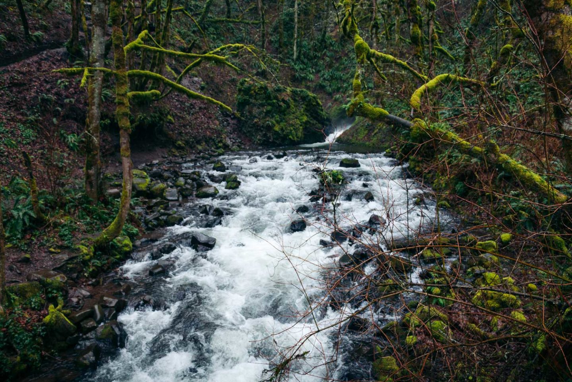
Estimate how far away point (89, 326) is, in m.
4.980
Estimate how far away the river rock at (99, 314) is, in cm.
523.0
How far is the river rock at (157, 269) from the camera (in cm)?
682.4
